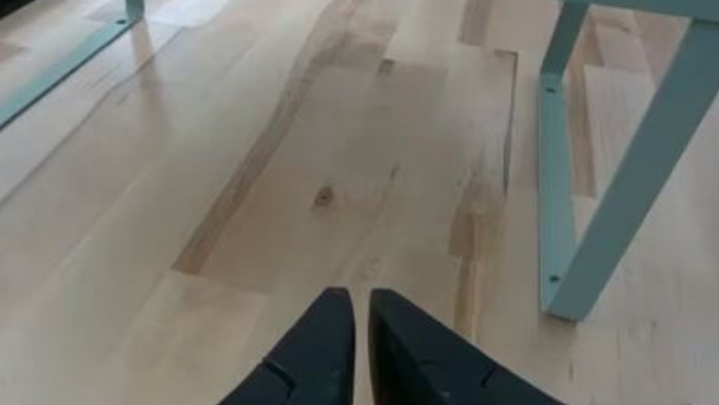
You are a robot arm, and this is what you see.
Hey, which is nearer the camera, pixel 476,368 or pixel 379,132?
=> pixel 476,368
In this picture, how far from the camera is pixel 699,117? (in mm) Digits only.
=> 177
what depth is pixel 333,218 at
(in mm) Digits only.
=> 269
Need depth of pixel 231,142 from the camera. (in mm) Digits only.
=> 304
